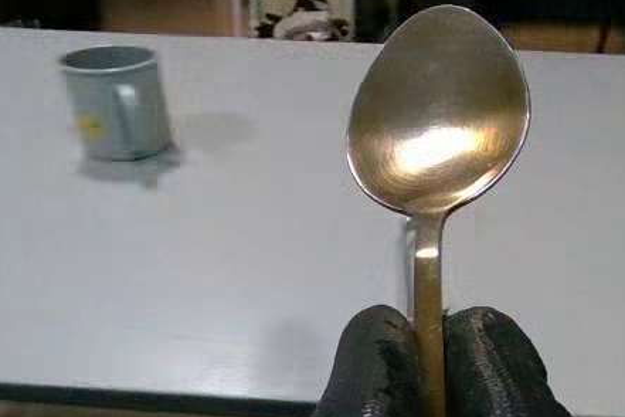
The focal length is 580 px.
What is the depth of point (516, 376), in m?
0.075
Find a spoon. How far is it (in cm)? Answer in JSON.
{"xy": [438, 119], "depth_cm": 12.6}
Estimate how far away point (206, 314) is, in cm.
33.5
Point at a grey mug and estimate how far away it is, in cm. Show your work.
Position in the image: (111, 80)
Endpoints: (75, 110), (162, 93)
Size in the image = sqrt((162 - 75)^2 + (110 - 93)^2) = 89 px
Actual size ≈ 6.9 cm
Distance = focal length * actual size / size in the image = 580 * 6.9 / 89 = 45.0 cm
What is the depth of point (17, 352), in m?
0.302
